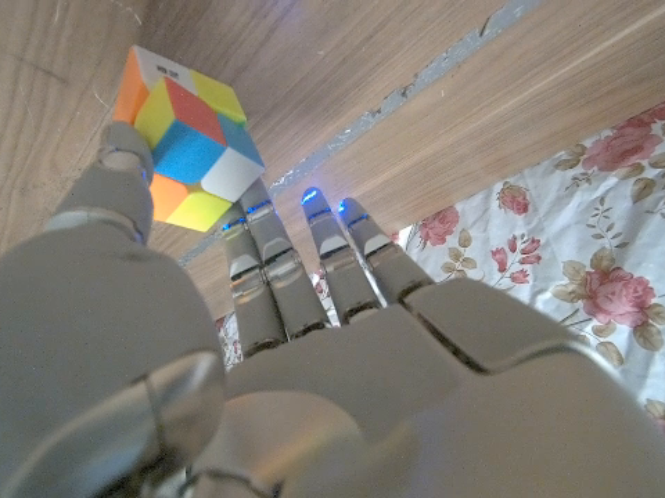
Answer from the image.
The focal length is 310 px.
What depth would a depth sensor at the camera report for the spot at (280, 132)?
=> approx. 24.4 centimeters
What depth would a depth sensor at the camera report for the spot at (276, 104)?
=> approx. 22.0 centimeters
What depth would a depth sensor at the camera report for the spot at (394, 144)?
=> approx. 30.1 centimeters
What depth would a depth sensor at the camera report for the spot at (227, 204)?
=> approx. 13.9 centimeters
What depth would a depth sensor at the camera report for the spot at (456, 267)?
=> approx. 44.7 centimeters
